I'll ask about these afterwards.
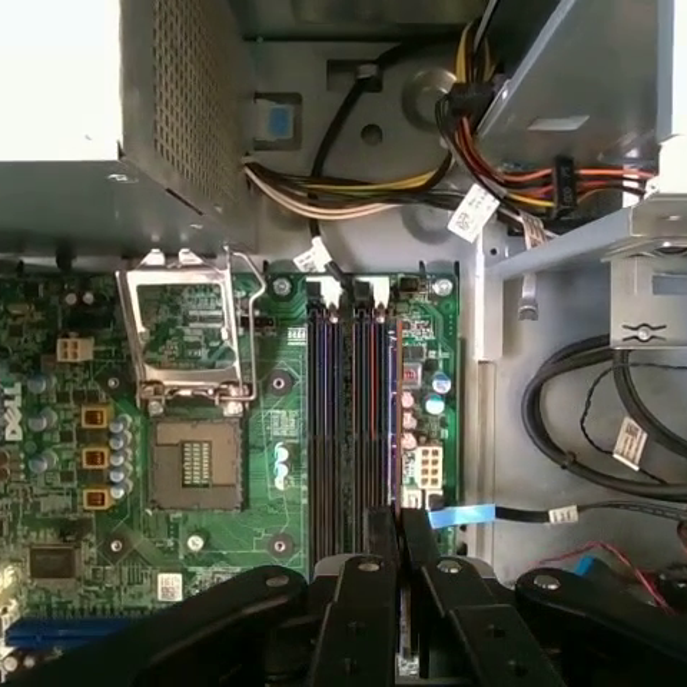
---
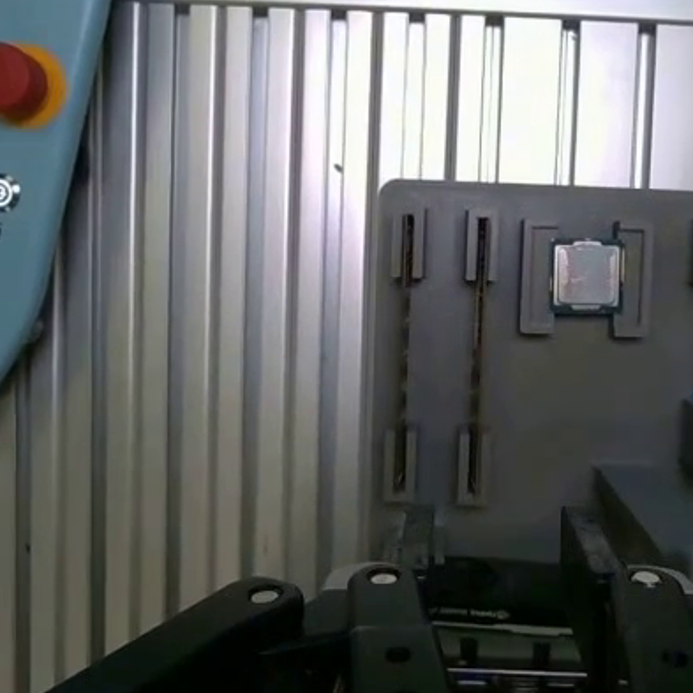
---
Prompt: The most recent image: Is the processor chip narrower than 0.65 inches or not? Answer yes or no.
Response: No

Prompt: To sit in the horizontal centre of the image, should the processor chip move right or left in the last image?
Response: Left

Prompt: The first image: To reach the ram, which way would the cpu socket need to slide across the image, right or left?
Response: Right

